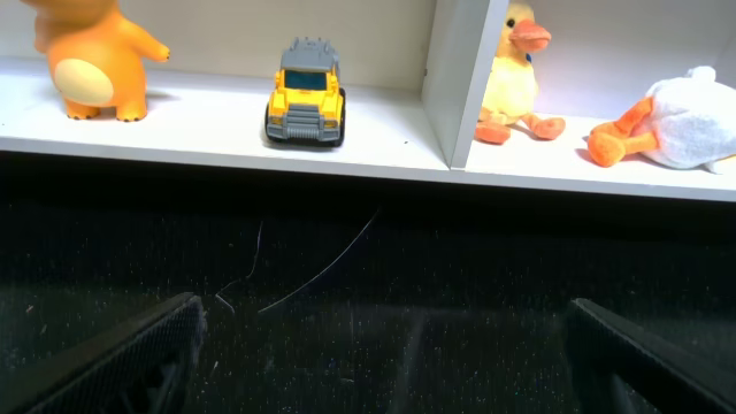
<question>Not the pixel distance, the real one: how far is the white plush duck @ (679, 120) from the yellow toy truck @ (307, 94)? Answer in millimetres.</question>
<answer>I'd say 308 mm.</answer>
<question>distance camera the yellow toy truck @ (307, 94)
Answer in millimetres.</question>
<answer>It's about 287 mm away.</answer>
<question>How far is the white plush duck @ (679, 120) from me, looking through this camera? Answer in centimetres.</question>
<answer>30.9 cm.</answer>
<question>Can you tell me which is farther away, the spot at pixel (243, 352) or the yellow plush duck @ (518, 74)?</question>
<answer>It would be the yellow plush duck @ (518, 74).</answer>
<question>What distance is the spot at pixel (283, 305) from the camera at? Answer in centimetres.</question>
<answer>About 29.2 cm.</answer>
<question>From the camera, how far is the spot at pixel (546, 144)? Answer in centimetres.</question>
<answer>Depth: 36.8 cm.</answer>
